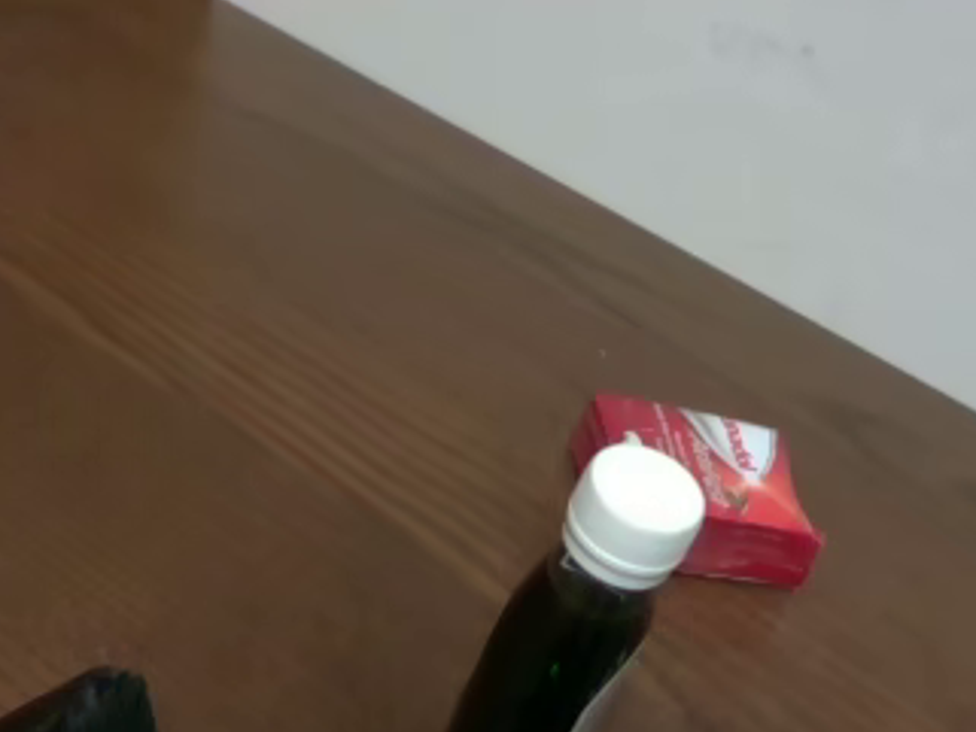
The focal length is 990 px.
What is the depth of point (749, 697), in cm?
34.5
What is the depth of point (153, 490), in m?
0.320
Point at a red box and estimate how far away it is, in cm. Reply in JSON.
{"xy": [761, 542], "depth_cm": 37.6}
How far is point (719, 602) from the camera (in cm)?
38.0
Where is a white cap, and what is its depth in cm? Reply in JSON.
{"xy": [633, 520], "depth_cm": 21.7}
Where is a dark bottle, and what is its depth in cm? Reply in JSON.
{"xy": [573, 627], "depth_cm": 22.9}
